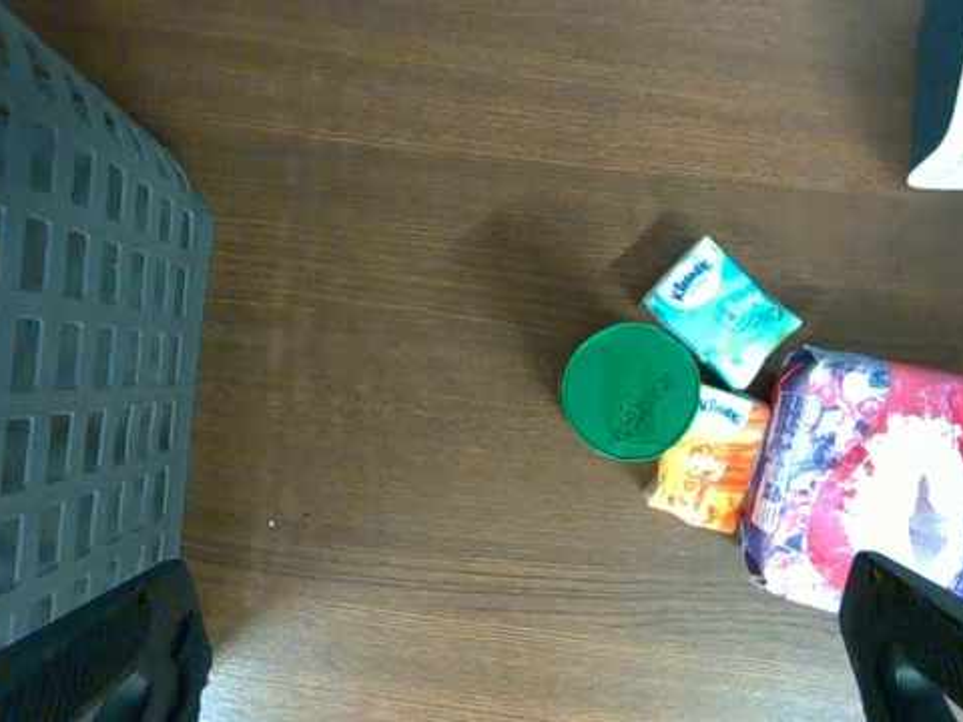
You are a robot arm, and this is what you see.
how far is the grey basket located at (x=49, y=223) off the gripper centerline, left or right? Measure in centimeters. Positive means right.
-17.9
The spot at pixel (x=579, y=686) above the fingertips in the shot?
no
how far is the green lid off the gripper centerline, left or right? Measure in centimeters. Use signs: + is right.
4.9
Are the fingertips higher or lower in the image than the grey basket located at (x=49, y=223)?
lower
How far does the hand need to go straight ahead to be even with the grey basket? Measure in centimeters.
16.9
